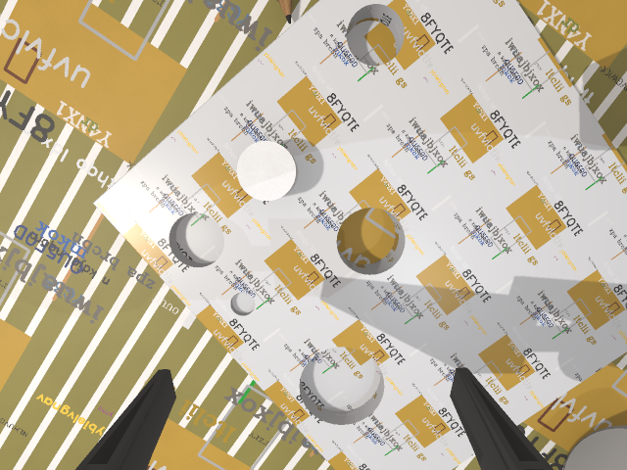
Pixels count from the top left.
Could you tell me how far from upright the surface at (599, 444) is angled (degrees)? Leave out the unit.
0
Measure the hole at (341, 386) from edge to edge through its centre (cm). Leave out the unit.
4.2
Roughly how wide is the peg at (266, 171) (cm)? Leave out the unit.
2.4
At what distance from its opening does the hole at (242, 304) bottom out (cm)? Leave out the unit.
0.4
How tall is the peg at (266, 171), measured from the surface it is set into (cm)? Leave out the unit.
1.7
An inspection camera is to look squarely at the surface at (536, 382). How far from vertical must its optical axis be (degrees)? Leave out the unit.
0
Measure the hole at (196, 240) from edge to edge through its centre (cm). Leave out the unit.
2.6
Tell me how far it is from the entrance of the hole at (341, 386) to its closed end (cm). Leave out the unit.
1.0
